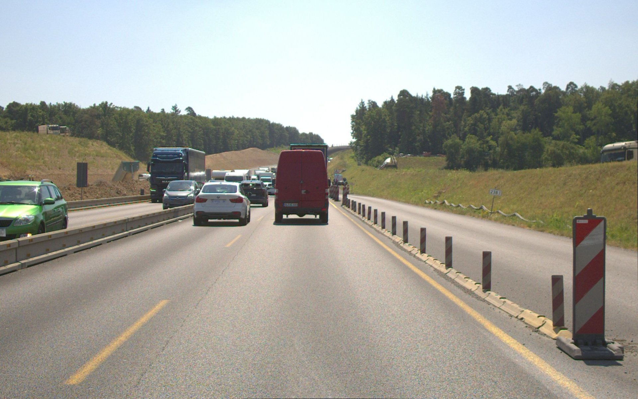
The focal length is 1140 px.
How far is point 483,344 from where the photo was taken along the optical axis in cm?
1083

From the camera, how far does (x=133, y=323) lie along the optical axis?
39.9 feet

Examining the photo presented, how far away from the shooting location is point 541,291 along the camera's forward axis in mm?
15975

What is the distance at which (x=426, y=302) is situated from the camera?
47.8 ft

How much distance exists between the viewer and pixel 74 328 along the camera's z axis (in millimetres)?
11775

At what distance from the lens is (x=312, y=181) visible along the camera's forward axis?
40.0 meters

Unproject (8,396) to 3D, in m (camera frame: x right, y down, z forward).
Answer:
(-2.19, 1.42, 8.09)

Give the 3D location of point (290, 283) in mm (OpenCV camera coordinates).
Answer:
(-387, 1302, 17034)

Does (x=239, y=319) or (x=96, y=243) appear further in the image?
(x=96, y=243)

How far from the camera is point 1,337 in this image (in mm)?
11133

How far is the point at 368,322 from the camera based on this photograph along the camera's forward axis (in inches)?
488

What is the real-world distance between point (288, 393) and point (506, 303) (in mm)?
6218

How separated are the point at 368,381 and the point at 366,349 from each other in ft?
5.44

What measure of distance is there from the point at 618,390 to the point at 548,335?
9.55ft

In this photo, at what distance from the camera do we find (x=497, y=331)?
461 inches

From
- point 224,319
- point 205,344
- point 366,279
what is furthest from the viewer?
point 366,279

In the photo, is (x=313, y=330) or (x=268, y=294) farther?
(x=268, y=294)

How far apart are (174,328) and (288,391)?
147 inches

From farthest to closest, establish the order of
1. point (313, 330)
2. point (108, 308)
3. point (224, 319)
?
point (108, 308) → point (224, 319) → point (313, 330)

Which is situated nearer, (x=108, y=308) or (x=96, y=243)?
(x=108, y=308)

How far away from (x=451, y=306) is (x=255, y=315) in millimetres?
2597

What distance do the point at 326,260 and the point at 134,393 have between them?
13768 mm

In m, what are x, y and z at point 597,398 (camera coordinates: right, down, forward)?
(2.01, 1.44, 8.14)
